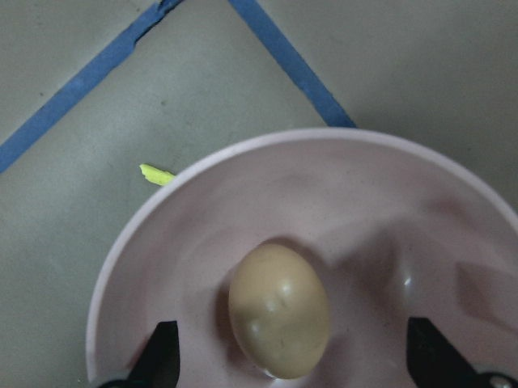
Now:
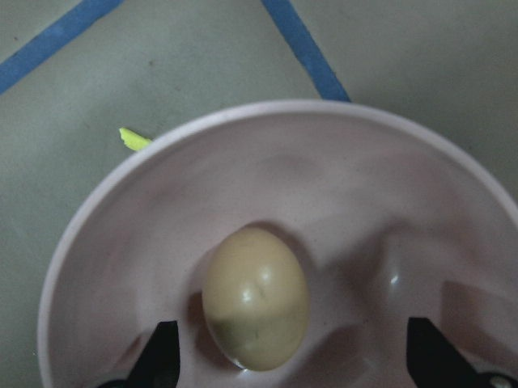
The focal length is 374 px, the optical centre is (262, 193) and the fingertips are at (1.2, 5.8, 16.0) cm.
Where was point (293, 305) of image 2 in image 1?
[314, 313]
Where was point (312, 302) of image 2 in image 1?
[333, 309]
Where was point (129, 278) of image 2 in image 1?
[162, 301]
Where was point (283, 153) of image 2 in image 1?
[291, 174]
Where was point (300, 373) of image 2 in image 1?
[328, 379]
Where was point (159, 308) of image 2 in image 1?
[191, 327]
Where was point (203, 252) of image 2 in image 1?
[226, 271]
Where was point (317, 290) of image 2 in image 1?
[336, 297]
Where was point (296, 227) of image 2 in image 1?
[311, 240]
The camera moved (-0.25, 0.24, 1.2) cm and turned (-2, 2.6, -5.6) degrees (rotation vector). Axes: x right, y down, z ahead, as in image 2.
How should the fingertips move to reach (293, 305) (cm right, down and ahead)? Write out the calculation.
In image 1: (314, 313)
Lens distortion: small
Corrected for the turn = (314, 313) rotated by (2, -2.6, 5.6) degrees = (285, 302)
Disparity in x = 285 - 293 = -8 px, too small to triangulate
Estimated depth ≈ 14.5 cm
Right of the camera = (x - centre x) × depth / focal length = (293 - 262) × 14.5 / 374 = 1.2 cm
Down from the camera = (y - centre y) × depth / focal length = (305 - 193) × 14.5 / 374 = 4.3 cm
From the fingertips = (right, down, depth) - fingertips = (1.2, 4.3, 14.5) - (1.2, 5.8, 16.0) = (0.0, -1.5, -1.5) cm
Between the fingers? maybe
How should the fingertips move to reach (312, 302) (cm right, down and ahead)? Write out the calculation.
In image 1: (333, 309)
Lens distortion: small
Corrected for the turn = (333, 309) rotated by (2, -2.6, 5.6) degrees = (304, 300)
Disparity in x = 304 - 312 = -8 px, too small to triangulate
Estimated depth ≈ 17.4 cm
Right of the camera = (x - centre x) × depth / focal length = (312 - 262) × 17.4 / 374 = 2.3 cm
Down from the camera = (y - centre y) × depth / focal length = (302 - 193) × 17.4 / 374 = 5.1 cm
From the fingertips = (right, down, depth) - fingertips = (2.3, 5.1, 17.4) - (1.2, 5.8, 16.0) = (1.1, -0.7, 1.4) cm
Between the fingers? maybe
